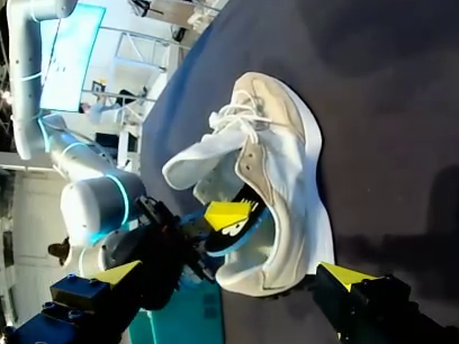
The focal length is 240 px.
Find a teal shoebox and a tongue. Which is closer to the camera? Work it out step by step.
Teal shoebox: at (177, 340), depth: about 34.4 cm
Tongue: at (186, 168), depth: about 21.7 cm
Depths: 21.7 < 34.4
Answer: tongue
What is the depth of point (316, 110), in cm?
27.2
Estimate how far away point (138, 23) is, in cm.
285.5
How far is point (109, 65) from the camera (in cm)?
317.7
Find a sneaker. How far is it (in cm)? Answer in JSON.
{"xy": [263, 143], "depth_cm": 23.4}
